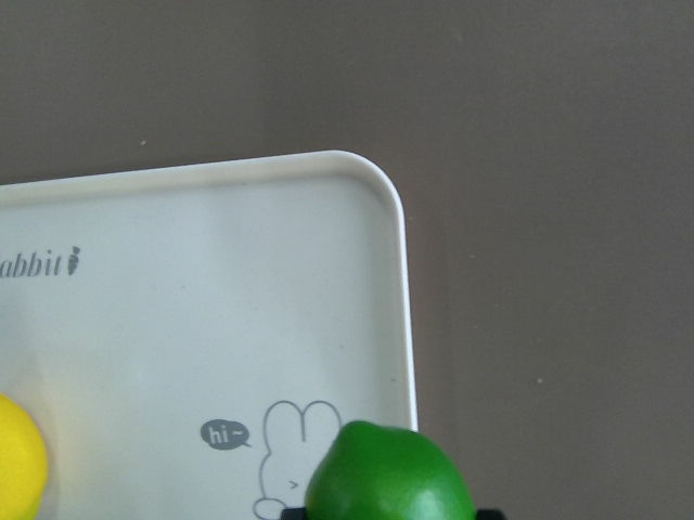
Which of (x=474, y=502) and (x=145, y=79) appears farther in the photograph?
(x=145, y=79)

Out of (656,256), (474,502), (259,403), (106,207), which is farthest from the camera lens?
(106,207)

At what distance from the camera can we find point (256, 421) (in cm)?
26.0

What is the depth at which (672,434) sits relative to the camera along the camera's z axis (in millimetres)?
211

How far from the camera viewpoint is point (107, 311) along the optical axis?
0.284 metres

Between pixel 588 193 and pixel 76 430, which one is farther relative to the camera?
pixel 76 430

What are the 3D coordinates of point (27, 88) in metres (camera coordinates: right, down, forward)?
(-0.193, -0.102, 0.300)

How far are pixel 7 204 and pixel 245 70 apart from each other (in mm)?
171

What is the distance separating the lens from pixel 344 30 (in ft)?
0.810

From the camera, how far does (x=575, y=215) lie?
0.721ft

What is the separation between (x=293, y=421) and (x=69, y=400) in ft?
0.458

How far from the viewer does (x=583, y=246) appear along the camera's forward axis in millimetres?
219

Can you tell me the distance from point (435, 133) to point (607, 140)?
0.074m

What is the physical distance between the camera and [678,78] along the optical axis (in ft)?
0.684

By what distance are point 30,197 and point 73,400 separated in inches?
4.80

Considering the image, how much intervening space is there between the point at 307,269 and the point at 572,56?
0.155 m

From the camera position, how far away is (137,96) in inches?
11.00

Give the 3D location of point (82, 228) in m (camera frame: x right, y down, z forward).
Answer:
(-0.153, -0.017, 0.288)

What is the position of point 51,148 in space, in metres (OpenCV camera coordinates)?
(-0.175, -0.065, 0.295)

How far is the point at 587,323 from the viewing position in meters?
0.219

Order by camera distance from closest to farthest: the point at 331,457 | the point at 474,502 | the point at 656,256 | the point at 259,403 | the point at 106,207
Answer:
the point at 331,457 < the point at 656,256 < the point at 474,502 < the point at 259,403 < the point at 106,207

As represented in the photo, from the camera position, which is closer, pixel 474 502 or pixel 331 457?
pixel 331 457

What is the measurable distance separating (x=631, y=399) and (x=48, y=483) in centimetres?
32.0
